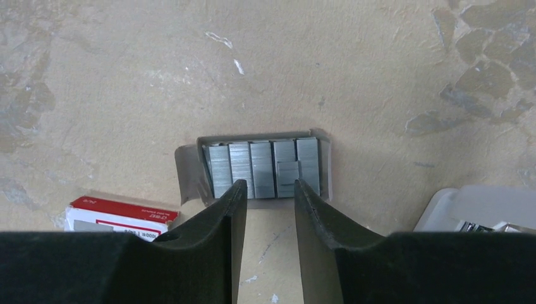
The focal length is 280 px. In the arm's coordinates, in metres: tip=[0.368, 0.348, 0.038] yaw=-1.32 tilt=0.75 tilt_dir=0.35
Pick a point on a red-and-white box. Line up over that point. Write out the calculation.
Red-and-white box: at (93, 213)
Going straight down, the gripper lands at: (272, 178)
Gap right in the image ~ -0.111 m
Gap up in the image ~ -0.023 m
Image right, in the arm's axes = (cos(yaw), sin(yaw)) = (cos(-1.32), sin(-1.32)) = (0.248, -0.969)
Image up, in the arm's axes = (-sin(yaw), cos(yaw)) = (0.969, 0.248)
Move = gap right * image right + gap up * image up = -0.111 * (0.248, -0.969) + (-0.023) * (0.969, 0.248) = (-0.050, 0.102) m
Target = tip + move = (0.368, 0.348) + (-0.050, 0.102) = (0.318, 0.450) m
Distance to move = sqrt((-0.050)**2 + 0.102**2) = 0.114 m
Lined up already (within 0.02 m)? 0.114 >= 0.02, so no
